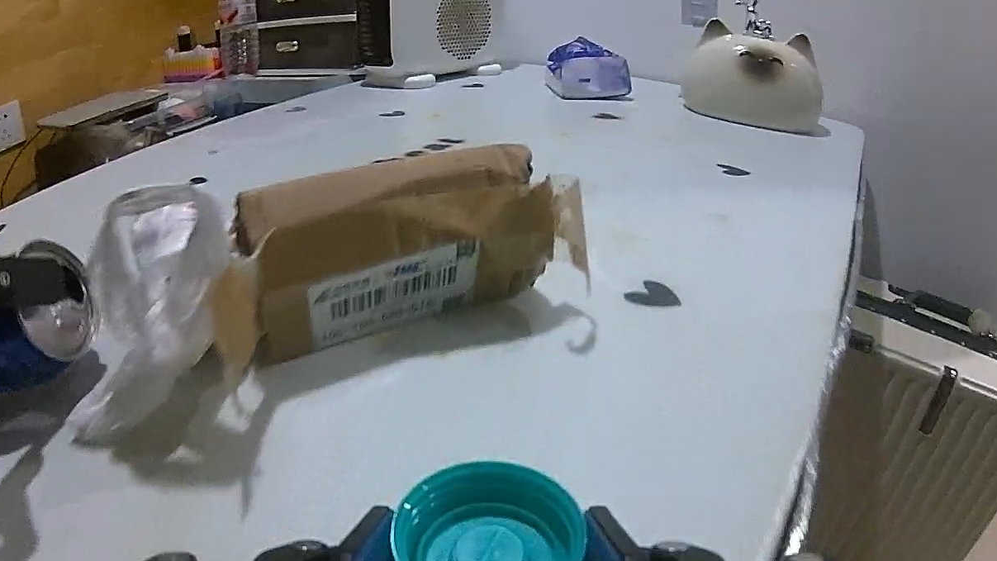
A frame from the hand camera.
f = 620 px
To pick up the brown box seen at column 358, row 251, how wide is it across? Answer: 6.7 cm
For this image, determine the depth of the blue tissue pack. Answer: 67.9 cm
From this vantage point, how far off is the brown box seen at column 358, row 251? Answer: 22.8 cm
